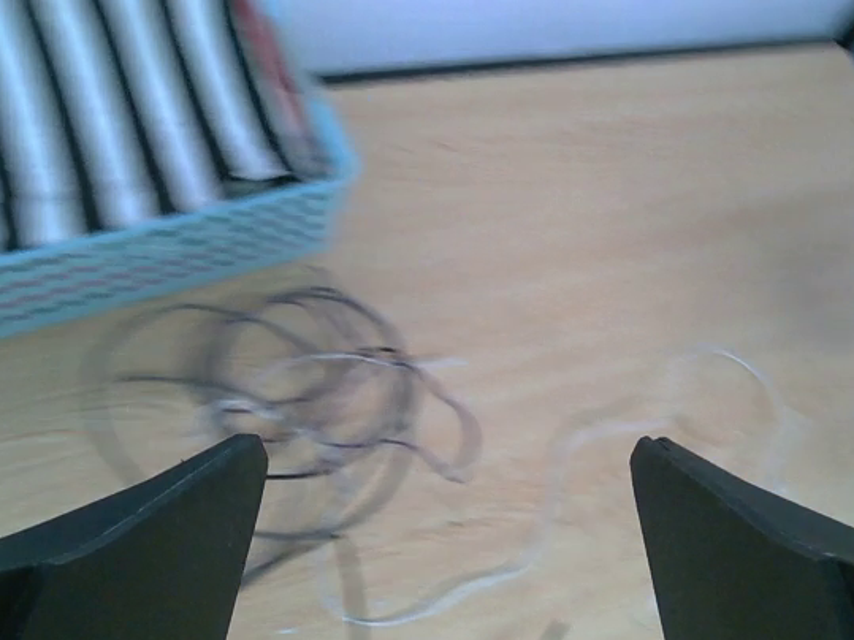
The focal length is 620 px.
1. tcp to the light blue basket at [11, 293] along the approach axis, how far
6.5 in
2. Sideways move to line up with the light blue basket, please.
left by 8.9 in
